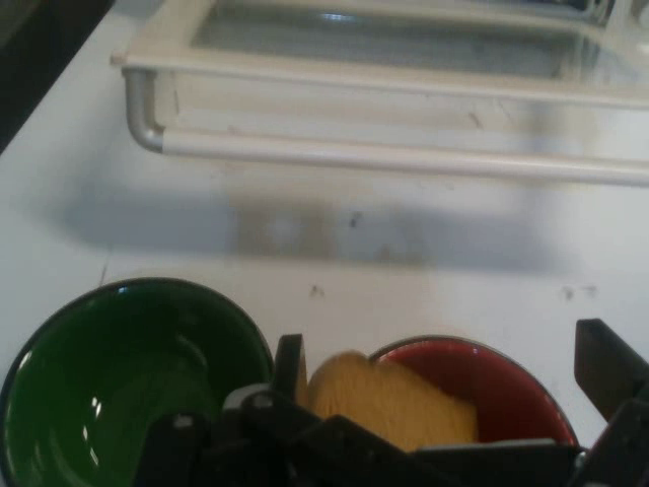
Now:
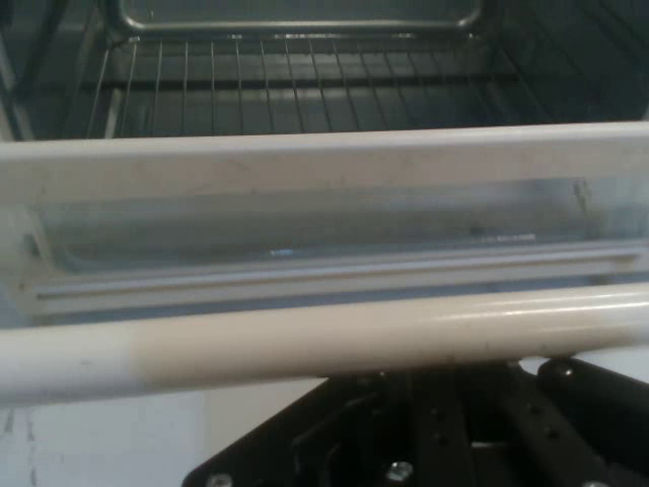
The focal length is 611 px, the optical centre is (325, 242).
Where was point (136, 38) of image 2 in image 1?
out of view
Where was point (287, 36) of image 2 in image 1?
out of view
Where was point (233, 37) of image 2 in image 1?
out of view
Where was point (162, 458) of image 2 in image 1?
[255, 97]
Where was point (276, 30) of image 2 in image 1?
out of view
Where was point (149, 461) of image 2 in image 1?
[247, 98]
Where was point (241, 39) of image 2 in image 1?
out of view
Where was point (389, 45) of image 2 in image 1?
out of view
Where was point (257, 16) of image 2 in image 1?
out of view
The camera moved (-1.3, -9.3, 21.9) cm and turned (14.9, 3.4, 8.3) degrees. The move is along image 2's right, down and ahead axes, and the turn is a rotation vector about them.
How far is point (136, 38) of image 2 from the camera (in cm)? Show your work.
In image 1: out of view, so can't triangulate
Depth by eye ≈ 58.5 cm
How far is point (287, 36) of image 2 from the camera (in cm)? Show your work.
In image 1: out of view, so can't triangulate
Depth by eye ≈ 60.6 cm
